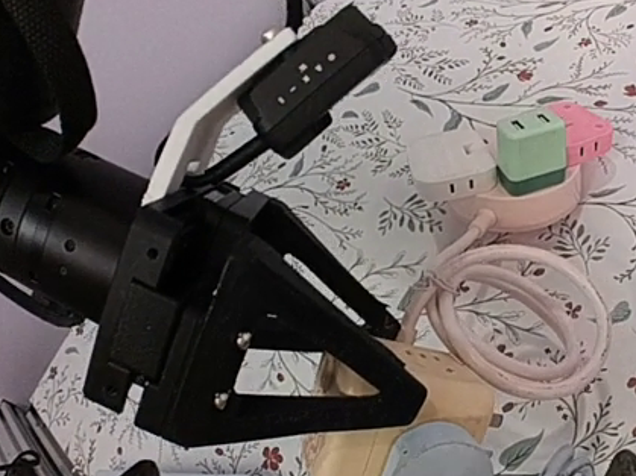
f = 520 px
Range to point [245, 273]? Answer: Looks like 0.137m.
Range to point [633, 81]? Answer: Looks like 0.376m.
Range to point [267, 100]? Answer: Looks like 0.157m.
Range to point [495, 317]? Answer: Looks like 0.330m.
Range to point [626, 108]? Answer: Looks like 0.366m.
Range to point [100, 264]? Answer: Looks like 0.156m.
